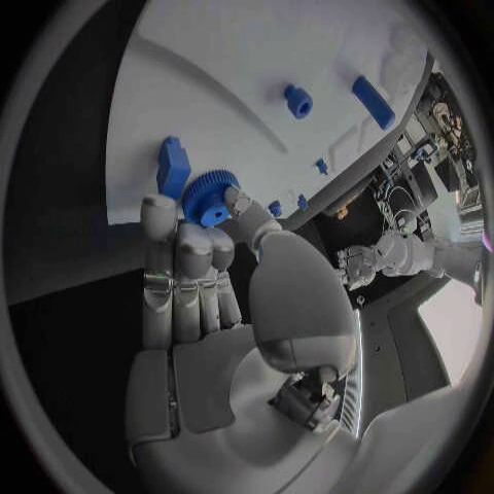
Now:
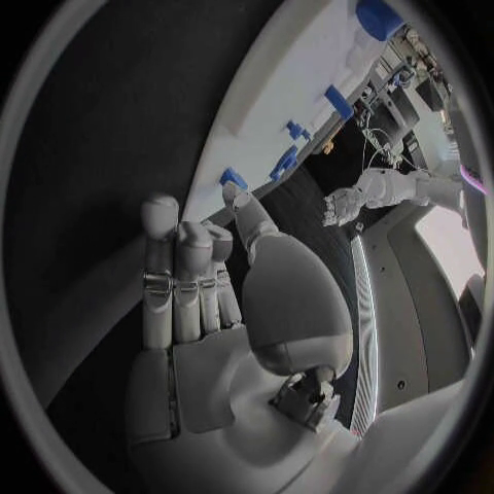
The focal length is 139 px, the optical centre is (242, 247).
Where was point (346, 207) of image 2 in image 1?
[359, 269]
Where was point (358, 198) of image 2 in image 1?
[376, 261]
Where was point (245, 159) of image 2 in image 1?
[243, 95]
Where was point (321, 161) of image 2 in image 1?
[333, 225]
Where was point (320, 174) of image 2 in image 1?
[329, 238]
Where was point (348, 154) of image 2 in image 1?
[360, 225]
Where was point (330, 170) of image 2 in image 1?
[340, 237]
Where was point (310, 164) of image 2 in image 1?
[321, 226]
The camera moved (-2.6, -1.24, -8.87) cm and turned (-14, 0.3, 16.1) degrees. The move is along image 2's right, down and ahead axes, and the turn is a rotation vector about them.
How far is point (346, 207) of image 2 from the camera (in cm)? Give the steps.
In image 1: (359, 269)
Lens distortion: too large to triangulate
Depth ~ 41.5 cm
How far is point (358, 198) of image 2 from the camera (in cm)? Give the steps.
In image 1: (376, 261)
Lens distortion: too large to triangulate
Depth ~ 38.3 cm
